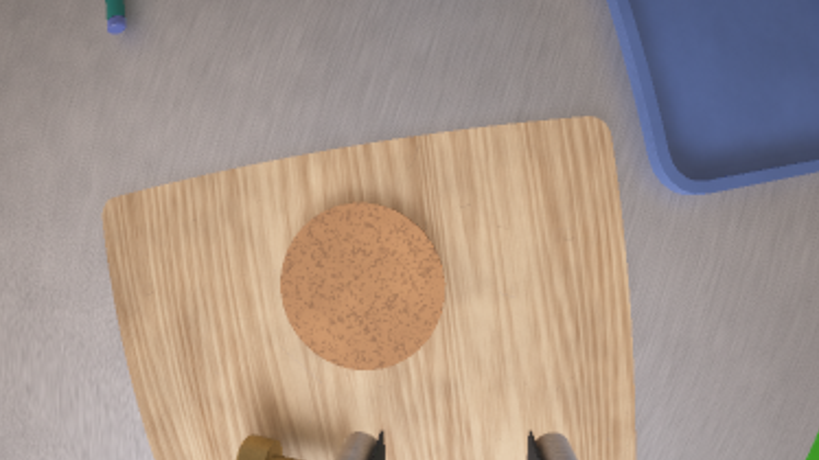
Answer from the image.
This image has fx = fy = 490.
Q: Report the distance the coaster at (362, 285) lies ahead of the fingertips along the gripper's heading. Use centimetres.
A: Ignoring sideways offset, the coaster at (362, 285) is ahead of the fingertips along the gripper's pointing direction by 16cm.
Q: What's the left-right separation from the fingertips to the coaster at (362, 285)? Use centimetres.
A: The side-to-side move that centers the gripper on the coaster at (362, 285) is 5cm to the left.
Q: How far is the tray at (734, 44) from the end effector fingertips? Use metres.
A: The tray at (734, 44) lies roughly 0.30m from the fingertips.
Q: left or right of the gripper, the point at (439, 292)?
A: For alignment with the point at (439, 292), the direction of travel is left.
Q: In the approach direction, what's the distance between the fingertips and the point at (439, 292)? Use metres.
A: Looking down the gripper's axis, the fingertips are behind the point at (439, 292) by 0.16m.
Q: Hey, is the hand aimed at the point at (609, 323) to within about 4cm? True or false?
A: false
